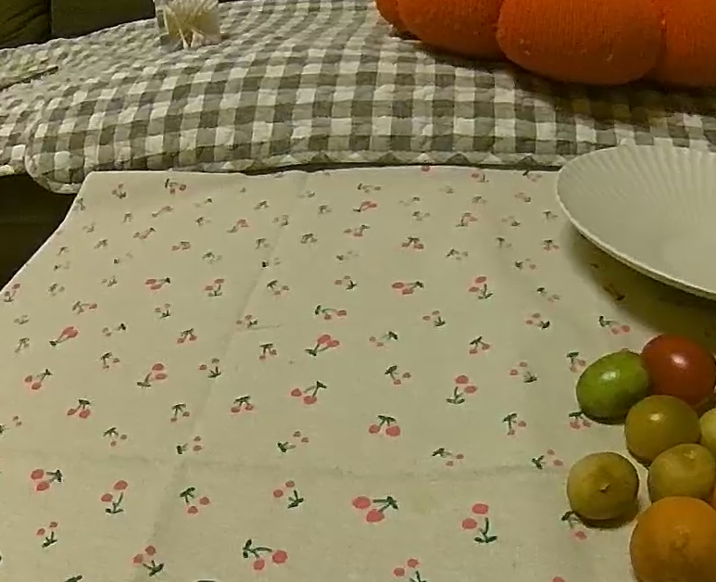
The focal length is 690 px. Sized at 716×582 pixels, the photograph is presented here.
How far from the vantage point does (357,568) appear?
0.23 m

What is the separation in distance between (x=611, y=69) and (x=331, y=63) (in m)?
0.22

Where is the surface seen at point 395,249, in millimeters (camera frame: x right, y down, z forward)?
(22, -25, 419)

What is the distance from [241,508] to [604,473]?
139mm

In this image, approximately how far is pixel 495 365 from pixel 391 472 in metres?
0.08

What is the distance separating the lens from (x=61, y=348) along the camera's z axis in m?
0.36

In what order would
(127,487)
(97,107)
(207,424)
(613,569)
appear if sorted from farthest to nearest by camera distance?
(97,107), (207,424), (127,487), (613,569)

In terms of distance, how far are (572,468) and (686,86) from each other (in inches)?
16.28

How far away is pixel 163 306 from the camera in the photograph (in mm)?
384

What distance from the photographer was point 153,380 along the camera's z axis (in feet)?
1.08

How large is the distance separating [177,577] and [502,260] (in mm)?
248

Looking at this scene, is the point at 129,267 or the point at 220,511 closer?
the point at 220,511

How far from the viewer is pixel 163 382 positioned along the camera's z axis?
32.7cm

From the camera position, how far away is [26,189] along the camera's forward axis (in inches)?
22.07

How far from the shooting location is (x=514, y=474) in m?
0.26

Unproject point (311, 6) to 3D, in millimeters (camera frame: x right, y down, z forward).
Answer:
(-70, -378, 862)

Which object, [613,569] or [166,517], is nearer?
[613,569]

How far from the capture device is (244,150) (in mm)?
523

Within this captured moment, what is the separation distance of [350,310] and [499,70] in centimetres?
28.3

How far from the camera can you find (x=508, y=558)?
0.23 meters

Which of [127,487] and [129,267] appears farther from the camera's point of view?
[129,267]

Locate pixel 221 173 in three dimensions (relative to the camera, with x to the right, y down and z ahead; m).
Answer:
(-0.106, -0.093, 0.525)

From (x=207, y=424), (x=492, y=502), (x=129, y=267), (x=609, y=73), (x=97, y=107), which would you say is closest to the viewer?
(x=492, y=502)
